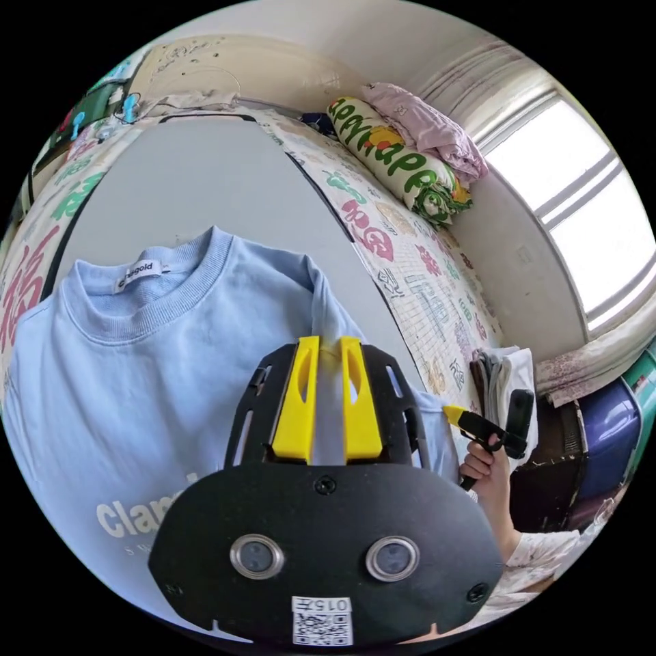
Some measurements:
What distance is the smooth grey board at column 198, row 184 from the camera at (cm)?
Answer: Approx. 34.6 cm.
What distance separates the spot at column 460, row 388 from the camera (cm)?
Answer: Approx. 59.3 cm.
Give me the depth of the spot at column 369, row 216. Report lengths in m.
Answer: Approx. 0.730 m.
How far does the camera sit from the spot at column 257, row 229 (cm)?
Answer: Approx. 38.0 cm.
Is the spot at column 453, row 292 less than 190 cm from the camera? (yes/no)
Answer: Yes.
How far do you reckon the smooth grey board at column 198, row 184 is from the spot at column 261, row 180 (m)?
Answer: Approx. 0.196 m.
